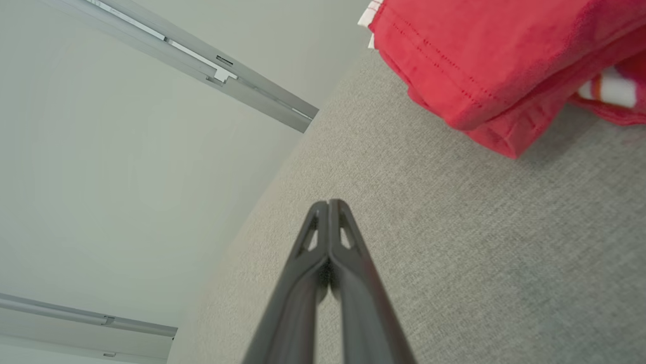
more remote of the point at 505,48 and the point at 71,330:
The point at 71,330
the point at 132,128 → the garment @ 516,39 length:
78.5 cm
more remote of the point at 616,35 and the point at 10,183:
The point at 10,183
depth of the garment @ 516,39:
11.3 cm
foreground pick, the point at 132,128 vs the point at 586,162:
The point at 586,162
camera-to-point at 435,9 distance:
15.6 cm
